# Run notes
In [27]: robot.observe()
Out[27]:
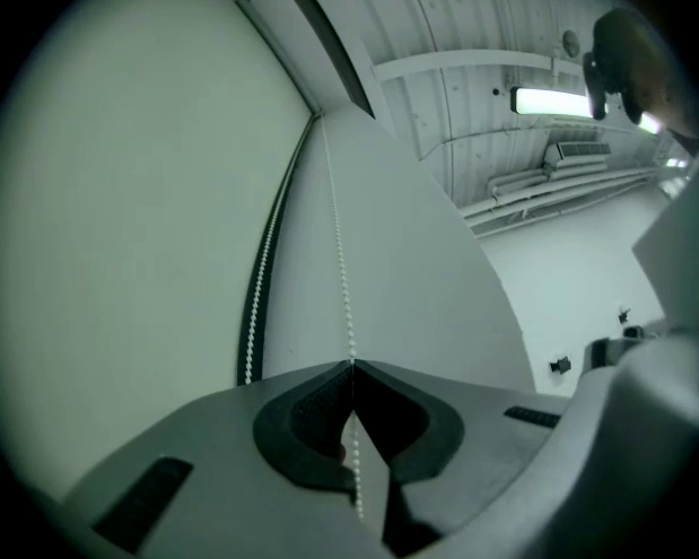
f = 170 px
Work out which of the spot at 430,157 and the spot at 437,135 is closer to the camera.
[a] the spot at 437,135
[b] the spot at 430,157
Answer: a
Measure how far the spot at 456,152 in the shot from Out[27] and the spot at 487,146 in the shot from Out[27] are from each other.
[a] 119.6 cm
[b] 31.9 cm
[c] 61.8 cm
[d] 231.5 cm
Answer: b
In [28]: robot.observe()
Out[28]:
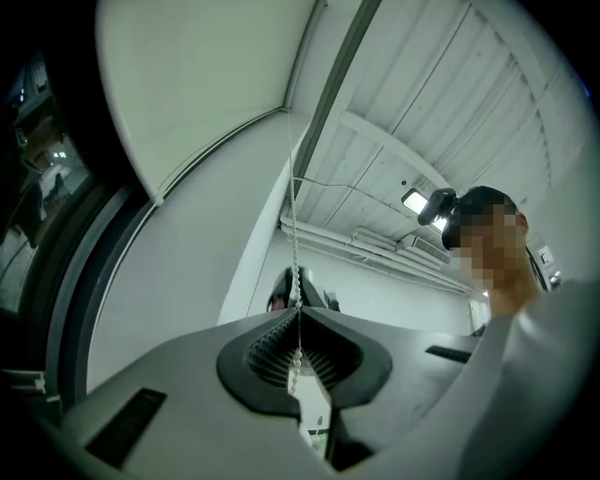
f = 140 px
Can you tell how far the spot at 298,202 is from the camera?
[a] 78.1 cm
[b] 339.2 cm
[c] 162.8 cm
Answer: c
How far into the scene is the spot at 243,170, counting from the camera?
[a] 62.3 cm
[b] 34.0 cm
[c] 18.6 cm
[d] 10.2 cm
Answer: b
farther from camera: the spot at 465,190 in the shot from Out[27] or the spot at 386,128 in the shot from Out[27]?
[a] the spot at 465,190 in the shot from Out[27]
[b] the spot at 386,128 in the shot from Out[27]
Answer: a
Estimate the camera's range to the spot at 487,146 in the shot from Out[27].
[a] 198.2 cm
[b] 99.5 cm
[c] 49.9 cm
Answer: b
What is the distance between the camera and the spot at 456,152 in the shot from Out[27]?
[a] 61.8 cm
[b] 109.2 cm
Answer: b
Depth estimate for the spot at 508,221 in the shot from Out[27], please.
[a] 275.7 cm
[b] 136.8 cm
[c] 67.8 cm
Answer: b
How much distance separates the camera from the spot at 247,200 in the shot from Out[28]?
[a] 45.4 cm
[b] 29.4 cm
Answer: b
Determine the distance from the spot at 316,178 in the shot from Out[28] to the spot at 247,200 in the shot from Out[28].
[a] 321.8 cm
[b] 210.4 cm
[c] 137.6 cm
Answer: c
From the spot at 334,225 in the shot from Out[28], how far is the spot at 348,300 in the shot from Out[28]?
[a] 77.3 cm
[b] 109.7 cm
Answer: b
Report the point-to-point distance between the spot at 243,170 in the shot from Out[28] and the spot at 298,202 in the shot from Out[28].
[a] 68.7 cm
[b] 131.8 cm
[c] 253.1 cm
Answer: b
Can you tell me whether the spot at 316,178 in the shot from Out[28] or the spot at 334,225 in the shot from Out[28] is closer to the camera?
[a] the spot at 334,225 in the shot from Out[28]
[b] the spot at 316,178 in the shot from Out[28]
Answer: b
